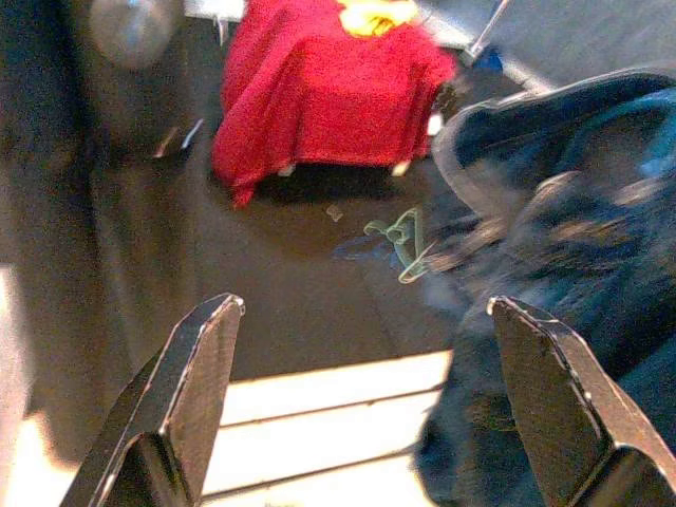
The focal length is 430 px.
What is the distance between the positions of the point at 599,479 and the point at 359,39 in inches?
52.35

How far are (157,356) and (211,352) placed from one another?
1.1cm

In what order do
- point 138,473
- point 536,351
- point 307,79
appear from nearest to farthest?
point 138,473
point 536,351
point 307,79

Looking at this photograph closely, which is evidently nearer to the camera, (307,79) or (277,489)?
(277,489)

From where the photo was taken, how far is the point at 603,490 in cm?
6.9

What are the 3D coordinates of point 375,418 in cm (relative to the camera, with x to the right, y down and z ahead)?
(7.2, 35.8, 92.7)

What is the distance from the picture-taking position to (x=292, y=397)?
0.921 metres

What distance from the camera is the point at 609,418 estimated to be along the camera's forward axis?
6.9cm

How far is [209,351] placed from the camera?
0.280ft

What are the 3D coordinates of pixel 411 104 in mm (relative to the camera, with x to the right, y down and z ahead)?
(202, -429, 1257)

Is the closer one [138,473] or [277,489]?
[138,473]

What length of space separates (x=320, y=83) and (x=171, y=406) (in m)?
1.181

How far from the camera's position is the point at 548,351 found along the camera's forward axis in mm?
85

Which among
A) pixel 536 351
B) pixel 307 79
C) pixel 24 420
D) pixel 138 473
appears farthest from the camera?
pixel 307 79

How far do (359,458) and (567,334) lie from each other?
34.53 inches

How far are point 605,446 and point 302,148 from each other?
1.201 m

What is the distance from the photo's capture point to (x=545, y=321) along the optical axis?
92 mm

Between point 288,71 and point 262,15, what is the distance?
36.7cm

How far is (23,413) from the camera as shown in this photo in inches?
31.88

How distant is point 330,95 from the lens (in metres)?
1.163

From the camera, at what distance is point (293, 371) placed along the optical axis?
38.06 inches

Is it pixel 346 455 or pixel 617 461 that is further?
pixel 346 455

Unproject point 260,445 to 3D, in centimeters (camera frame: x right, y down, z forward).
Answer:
(-16.0, 38.0, 84.8)
